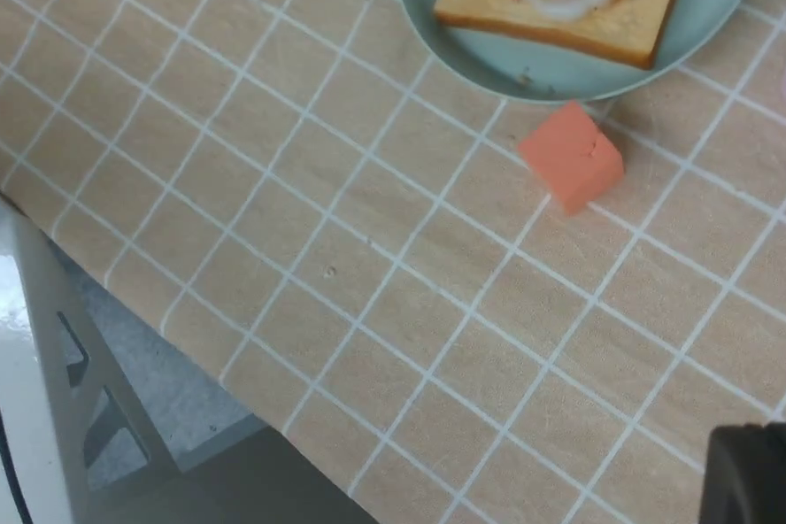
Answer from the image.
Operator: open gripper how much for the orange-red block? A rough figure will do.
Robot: 0.04 m
